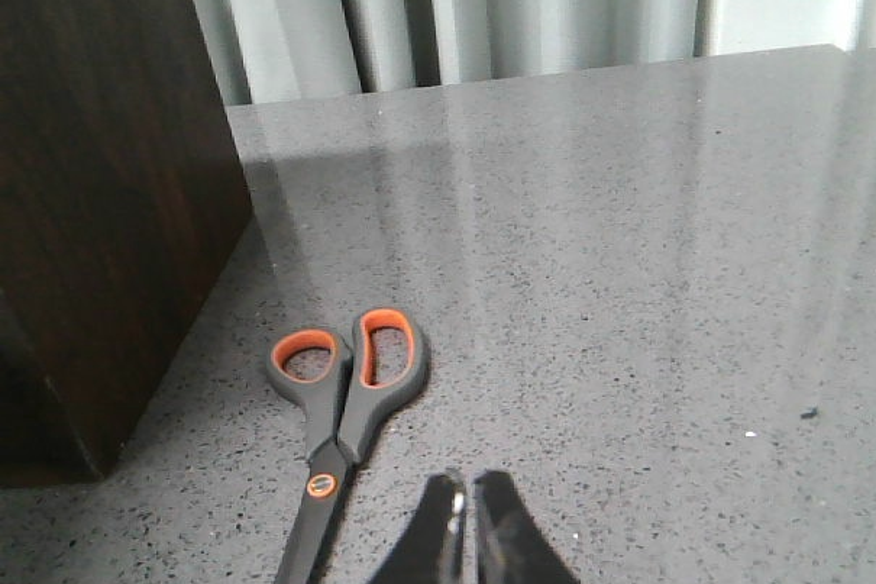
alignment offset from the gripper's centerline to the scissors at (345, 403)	left 5.3 cm; down 7.0 cm
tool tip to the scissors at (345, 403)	20.5 cm
